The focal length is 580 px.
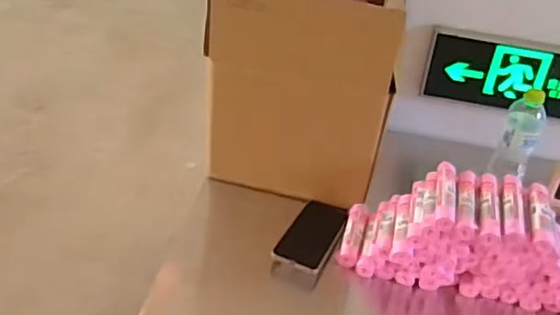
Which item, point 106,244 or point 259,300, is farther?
point 106,244

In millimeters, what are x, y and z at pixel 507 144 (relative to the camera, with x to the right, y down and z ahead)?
(413, -26, 1031)

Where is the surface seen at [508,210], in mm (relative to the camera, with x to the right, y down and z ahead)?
(334, 75, 839)

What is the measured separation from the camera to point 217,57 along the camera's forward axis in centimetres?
90.3

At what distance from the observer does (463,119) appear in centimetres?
122.9

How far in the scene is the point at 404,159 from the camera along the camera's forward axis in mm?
1379

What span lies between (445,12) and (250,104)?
432 mm

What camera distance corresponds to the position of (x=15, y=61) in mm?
2340

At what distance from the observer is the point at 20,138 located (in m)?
1.983

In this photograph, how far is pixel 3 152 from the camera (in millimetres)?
1932

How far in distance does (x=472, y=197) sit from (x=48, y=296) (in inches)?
41.83

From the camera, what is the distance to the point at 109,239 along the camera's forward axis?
5.156 ft

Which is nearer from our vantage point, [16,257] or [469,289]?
[469,289]

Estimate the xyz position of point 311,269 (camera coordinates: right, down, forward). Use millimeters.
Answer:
(50, 173, 927)

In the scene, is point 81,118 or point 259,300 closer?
point 259,300

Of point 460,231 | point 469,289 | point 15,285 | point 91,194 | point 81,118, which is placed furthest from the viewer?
point 81,118

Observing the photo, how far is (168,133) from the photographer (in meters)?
1.831

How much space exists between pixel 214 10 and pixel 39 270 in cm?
98.1

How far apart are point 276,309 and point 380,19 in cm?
46.8

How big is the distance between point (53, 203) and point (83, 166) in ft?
0.501

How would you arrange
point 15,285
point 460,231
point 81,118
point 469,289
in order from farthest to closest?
point 81,118, point 15,285, point 469,289, point 460,231

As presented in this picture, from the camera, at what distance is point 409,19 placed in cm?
110.3

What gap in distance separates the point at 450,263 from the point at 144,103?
53.93 inches
